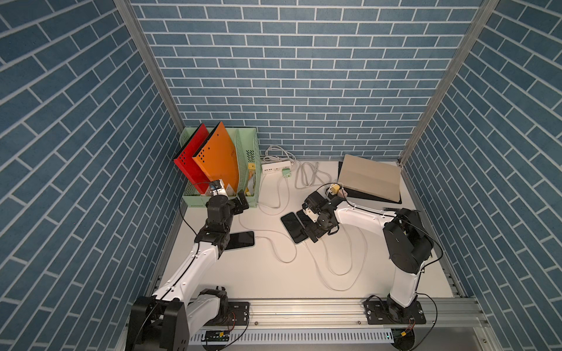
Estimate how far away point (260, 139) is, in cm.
116.5
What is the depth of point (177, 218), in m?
1.052
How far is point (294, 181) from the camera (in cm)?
113.9
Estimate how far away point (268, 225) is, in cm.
98.2
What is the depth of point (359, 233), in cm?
95.3
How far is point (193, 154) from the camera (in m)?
0.822
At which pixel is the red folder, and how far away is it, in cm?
(185, 159), 84.0 cm
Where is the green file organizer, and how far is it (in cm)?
(186, 134), 100.2 cm
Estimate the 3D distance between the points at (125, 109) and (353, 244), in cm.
99.2
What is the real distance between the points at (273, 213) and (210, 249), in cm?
47.0
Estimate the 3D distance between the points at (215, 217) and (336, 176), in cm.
72.3
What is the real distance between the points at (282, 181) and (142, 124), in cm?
64.5
